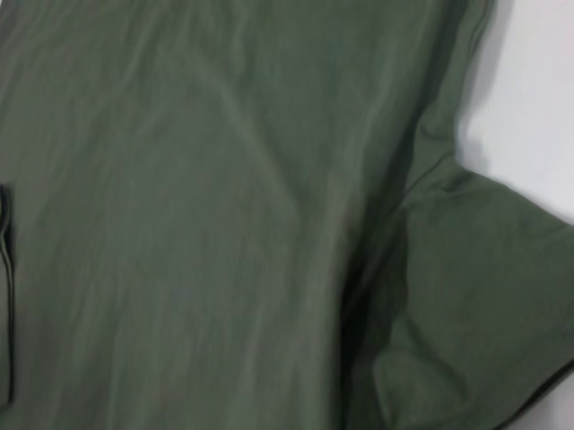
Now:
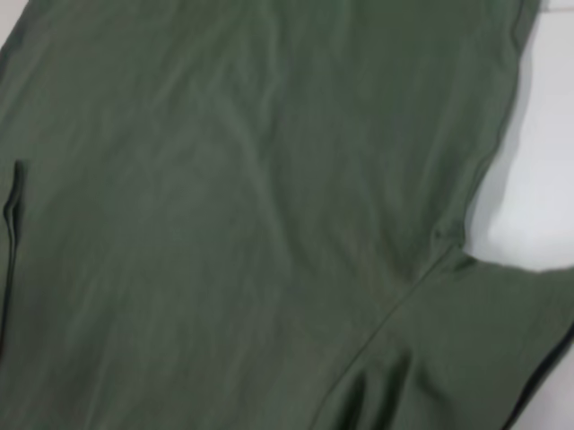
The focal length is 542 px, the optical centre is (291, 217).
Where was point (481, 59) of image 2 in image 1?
out of view
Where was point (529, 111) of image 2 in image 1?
out of view
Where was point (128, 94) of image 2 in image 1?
[97, 83]
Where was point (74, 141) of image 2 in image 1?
[53, 147]
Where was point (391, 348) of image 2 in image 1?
[435, 277]
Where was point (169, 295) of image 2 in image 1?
[171, 282]
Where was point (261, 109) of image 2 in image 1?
[233, 52]
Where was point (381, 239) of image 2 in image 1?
[396, 152]
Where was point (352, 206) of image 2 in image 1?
[354, 124]
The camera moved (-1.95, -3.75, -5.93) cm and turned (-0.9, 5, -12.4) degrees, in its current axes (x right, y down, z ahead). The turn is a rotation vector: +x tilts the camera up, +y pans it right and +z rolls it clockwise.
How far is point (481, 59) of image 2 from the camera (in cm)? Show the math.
Same point in image 1: out of view, so can't triangulate
Estimated depth: about 32.7 cm
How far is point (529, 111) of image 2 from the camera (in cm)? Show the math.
Same point in image 1: out of view, so can't triangulate
Estimated depth: about 30.6 cm
